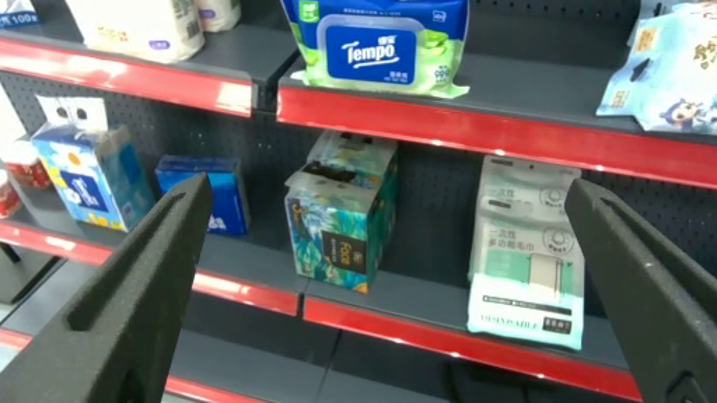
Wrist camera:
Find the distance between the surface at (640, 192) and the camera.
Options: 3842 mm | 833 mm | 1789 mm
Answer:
833 mm
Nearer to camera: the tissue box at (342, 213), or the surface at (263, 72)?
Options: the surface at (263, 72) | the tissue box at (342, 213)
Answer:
the surface at (263, 72)
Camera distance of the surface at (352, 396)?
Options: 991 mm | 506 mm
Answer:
991 mm
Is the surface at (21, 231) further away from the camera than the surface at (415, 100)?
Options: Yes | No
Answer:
Yes
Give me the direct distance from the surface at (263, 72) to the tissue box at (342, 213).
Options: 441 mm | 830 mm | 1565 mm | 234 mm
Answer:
234 mm
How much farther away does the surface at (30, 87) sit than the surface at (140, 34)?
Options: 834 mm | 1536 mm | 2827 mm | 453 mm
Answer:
453 mm
